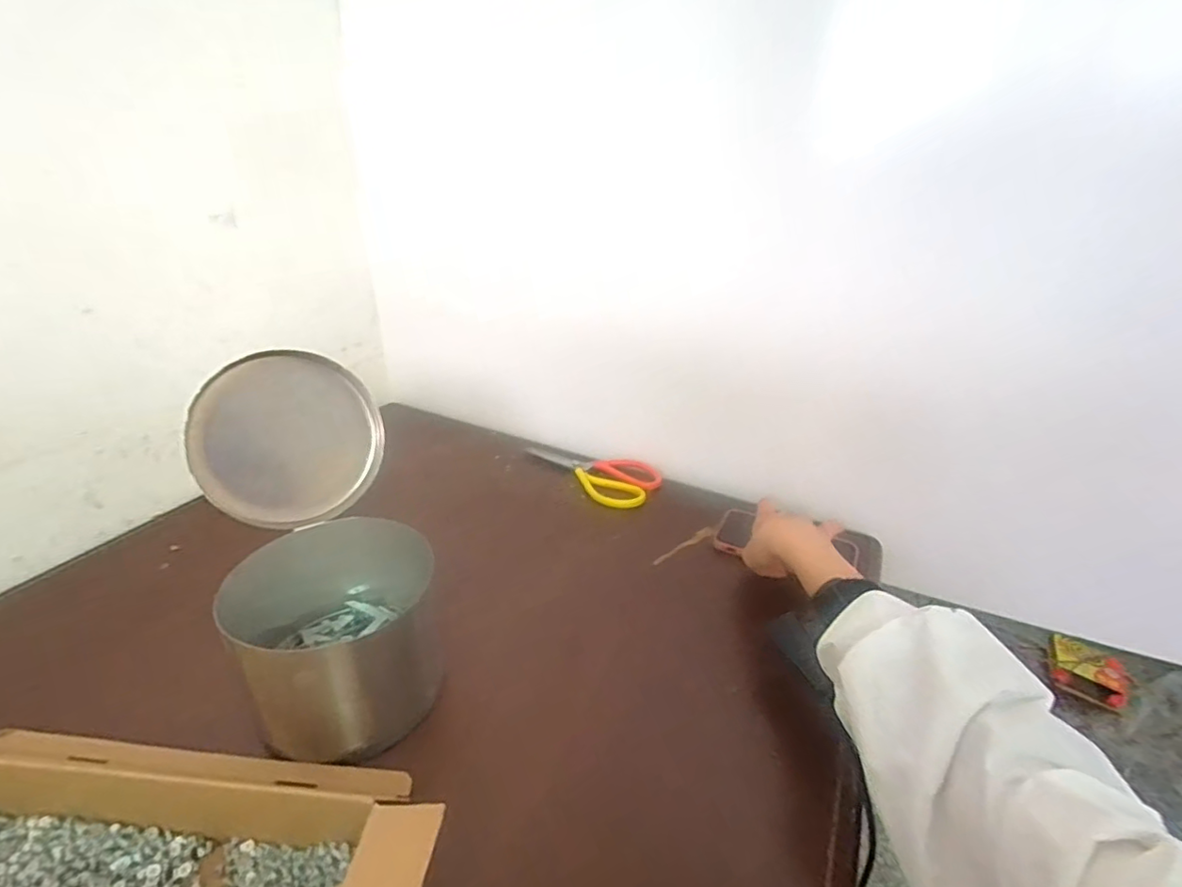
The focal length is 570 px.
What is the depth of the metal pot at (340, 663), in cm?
47.8
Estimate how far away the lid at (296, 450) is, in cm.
49.7
